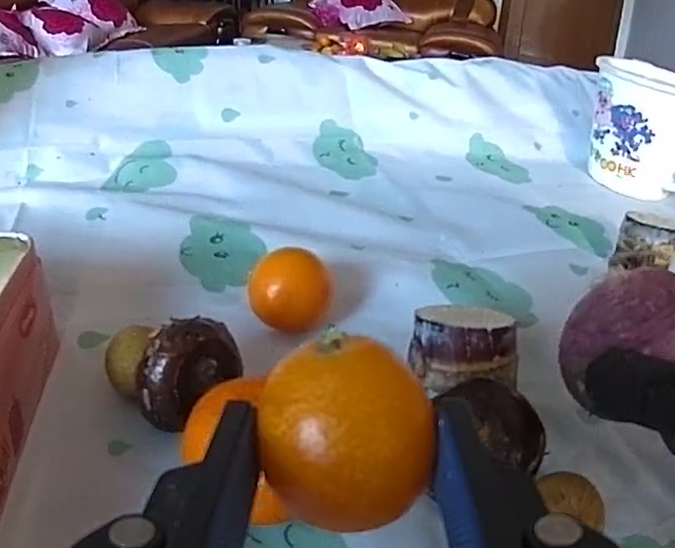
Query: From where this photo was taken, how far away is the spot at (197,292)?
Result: It's roughly 27.0 centimeters from the lens.
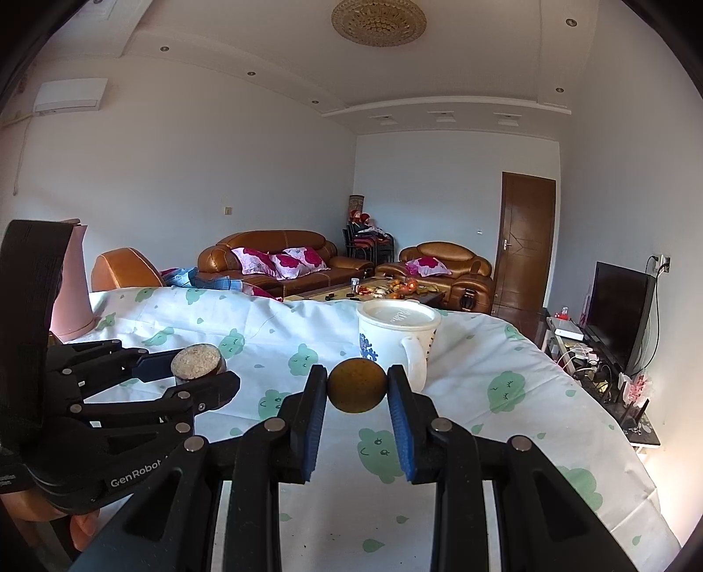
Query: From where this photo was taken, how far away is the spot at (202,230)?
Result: It's roughly 248.6 centimeters from the lens.
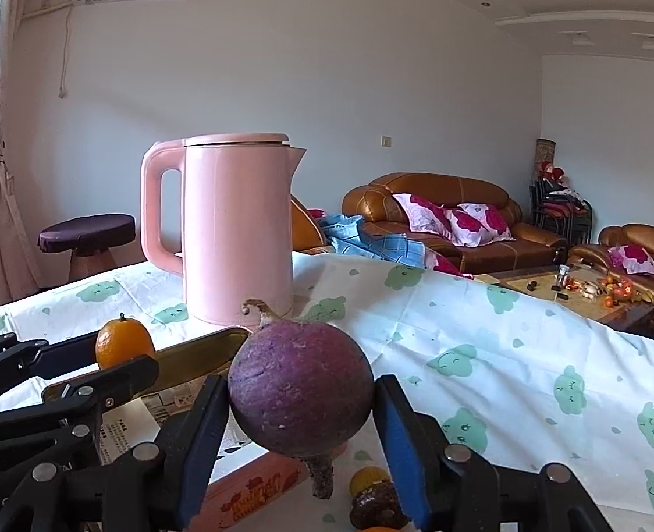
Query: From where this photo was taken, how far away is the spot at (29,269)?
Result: It's roughly 170.1 centimeters from the lens.
